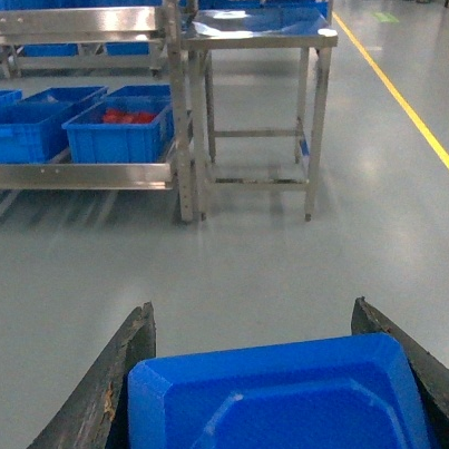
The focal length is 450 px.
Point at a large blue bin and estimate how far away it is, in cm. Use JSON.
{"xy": [350, 384], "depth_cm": 6.6}
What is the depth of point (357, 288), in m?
1.632
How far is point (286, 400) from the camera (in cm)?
6.2
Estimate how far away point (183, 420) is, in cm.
6.3
